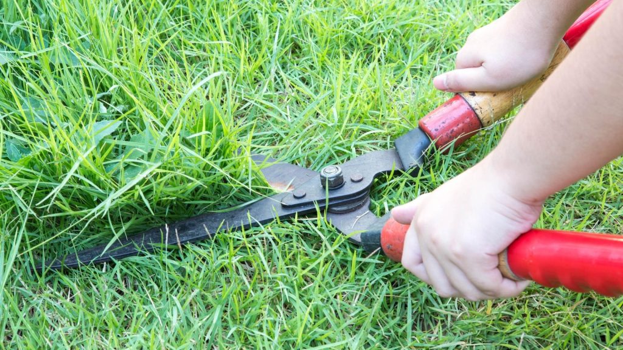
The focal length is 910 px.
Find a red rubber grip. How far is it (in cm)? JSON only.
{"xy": [451, 123], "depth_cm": 80.2}
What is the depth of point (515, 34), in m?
0.78
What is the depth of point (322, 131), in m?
0.88
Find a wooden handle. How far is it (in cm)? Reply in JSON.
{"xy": [479, 107], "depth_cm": 80.3}
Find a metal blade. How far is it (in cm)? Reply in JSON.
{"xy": [176, 233], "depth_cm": 78.8}
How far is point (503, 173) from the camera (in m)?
0.60
